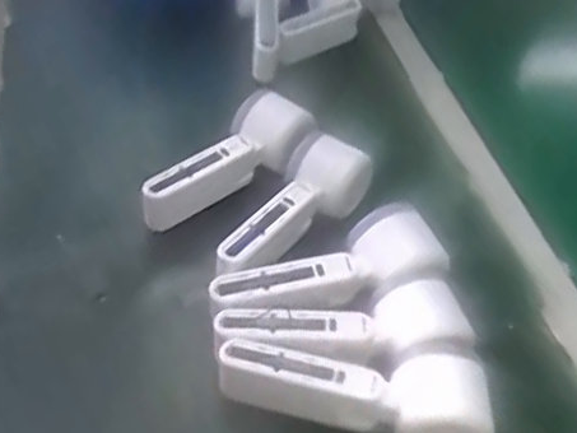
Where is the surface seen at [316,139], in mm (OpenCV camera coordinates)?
(21, -58, 578)

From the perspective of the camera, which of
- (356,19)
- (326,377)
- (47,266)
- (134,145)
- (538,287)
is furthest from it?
(134,145)

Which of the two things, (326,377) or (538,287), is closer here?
(326,377)

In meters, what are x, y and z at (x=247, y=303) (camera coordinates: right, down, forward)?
(-0.026, 0.056, 0.489)

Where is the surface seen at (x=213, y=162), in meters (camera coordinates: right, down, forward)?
(-0.057, -0.041, 0.572)

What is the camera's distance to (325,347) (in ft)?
1.575

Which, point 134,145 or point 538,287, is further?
point 134,145

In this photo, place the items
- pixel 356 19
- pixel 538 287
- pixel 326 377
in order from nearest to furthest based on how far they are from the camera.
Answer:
pixel 326 377, pixel 538 287, pixel 356 19

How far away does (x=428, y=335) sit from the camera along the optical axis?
1.581ft

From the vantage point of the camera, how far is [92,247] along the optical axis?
55.5cm

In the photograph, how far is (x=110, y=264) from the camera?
545 mm

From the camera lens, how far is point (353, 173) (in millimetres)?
585

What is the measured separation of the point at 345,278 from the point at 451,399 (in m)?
0.110

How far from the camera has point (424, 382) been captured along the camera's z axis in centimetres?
44.7

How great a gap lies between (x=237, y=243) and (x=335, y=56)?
0.295m

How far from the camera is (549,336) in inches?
20.97

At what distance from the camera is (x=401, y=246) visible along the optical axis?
0.519 meters

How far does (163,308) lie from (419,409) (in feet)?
0.638

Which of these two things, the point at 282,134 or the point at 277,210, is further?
the point at 282,134

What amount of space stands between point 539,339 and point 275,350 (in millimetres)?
192

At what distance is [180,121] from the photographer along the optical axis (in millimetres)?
881

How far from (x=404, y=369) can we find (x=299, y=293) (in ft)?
0.279

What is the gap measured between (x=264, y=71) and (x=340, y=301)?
0.893 ft
